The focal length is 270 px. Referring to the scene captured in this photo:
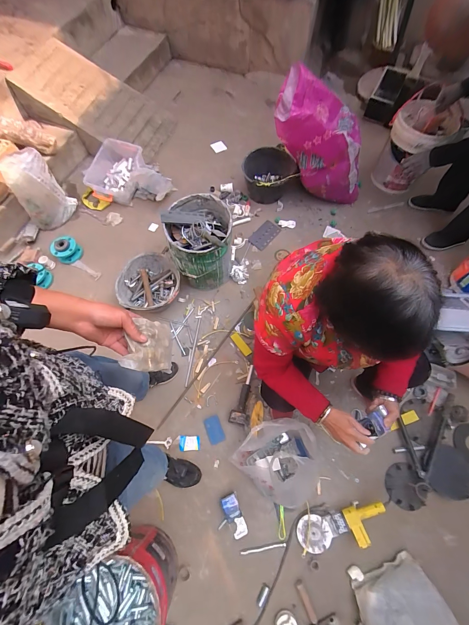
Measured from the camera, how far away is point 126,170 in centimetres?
169.1

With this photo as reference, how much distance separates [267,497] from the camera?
41.54 inches

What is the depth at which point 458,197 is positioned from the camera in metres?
1.470

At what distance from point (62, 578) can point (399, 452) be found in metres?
1.268

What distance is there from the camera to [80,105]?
1.889m

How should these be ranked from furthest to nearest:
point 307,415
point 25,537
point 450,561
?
point 450,561, point 307,415, point 25,537

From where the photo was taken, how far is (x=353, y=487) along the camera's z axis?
1100 mm

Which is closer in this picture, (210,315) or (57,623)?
(57,623)

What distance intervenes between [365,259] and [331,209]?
4.456 ft

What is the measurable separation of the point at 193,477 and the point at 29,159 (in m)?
1.687

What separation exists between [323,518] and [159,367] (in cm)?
98.9

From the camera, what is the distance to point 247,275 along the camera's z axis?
1.439 meters

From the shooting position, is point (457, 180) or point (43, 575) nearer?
point (43, 575)

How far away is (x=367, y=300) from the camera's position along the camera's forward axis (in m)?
0.439

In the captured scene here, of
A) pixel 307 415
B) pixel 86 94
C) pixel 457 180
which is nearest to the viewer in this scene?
pixel 307 415

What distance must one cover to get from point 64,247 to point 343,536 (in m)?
1.839

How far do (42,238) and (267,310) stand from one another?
1653 mm

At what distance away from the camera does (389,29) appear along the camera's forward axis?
187.6 centimetres

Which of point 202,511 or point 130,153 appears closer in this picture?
point 202,511

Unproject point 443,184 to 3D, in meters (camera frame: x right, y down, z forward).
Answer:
(1.121, -0.690, 1.472)

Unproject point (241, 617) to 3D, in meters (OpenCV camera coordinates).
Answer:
(0.025, 1.051, 0.944)

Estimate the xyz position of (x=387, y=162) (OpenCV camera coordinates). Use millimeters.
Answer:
(869, -855, 1558)

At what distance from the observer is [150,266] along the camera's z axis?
1368 millimetres
